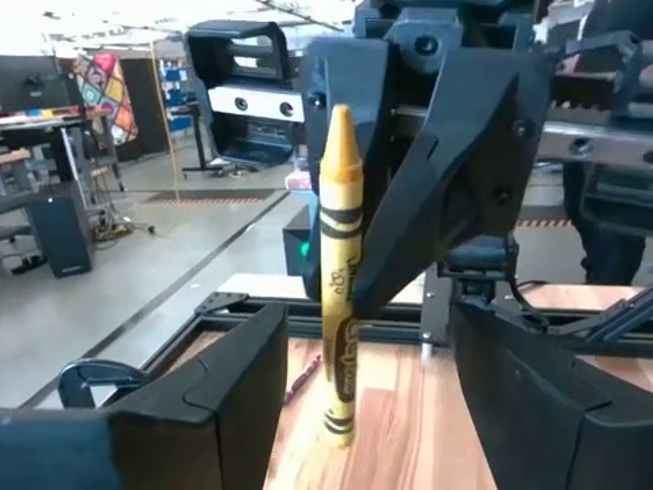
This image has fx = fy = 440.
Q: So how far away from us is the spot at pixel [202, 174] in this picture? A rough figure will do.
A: Approximately 596 cm.
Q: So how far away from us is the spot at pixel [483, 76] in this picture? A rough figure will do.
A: Approximately 12 cm.
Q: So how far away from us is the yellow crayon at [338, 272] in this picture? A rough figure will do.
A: Approximately 9 cm.
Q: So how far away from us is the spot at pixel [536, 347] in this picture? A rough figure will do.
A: Approximately 8 cm.
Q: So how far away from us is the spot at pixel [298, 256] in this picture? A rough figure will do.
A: Approximately 217 cm.
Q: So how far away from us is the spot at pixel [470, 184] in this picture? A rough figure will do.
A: Approximately 13 cm.
